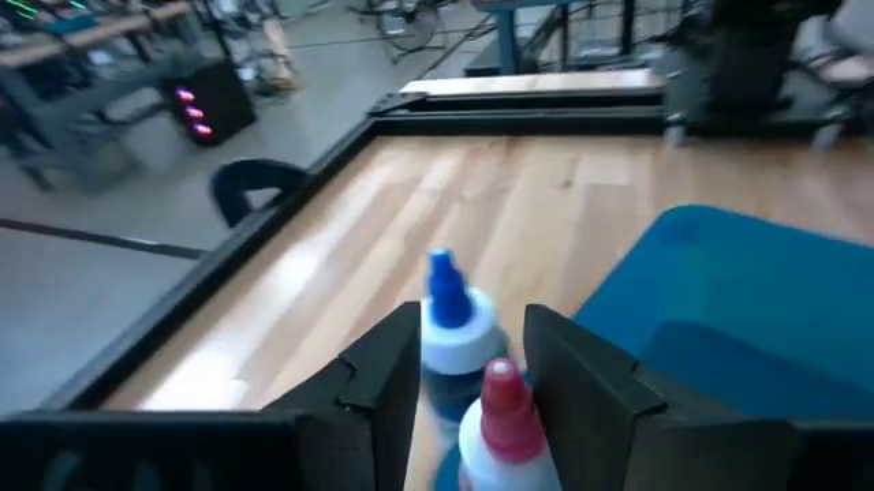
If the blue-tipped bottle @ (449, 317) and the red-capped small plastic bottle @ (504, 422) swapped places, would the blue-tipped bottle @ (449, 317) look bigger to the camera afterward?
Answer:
yes
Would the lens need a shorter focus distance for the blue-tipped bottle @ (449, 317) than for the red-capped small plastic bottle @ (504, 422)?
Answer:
no
